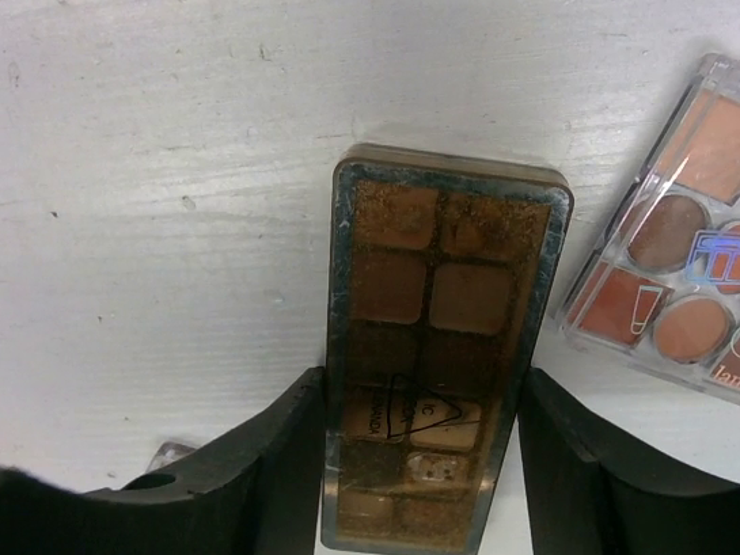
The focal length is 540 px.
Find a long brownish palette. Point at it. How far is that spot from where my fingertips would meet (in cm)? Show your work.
Where the fingertips would meet: pixel (421, 386), depth ≈ 14.9 cm
Long brownish palette: pixel (447, 243), depth ≈ 11.6 cm
Ahead = object depth - fingertip depth = 11.6 - 14.9 = -3.3 cm
Right of the fingertips ≈ 0.6 cm
Down from the fingertips ≈ -3.6 cm
Total distance = √(ahead² + right² + down²) = √((-3.3)² + 0.6² + (-3.6)²) = 4.9 cm
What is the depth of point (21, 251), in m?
0.134
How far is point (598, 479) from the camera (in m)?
0.076
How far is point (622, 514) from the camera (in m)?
0.066
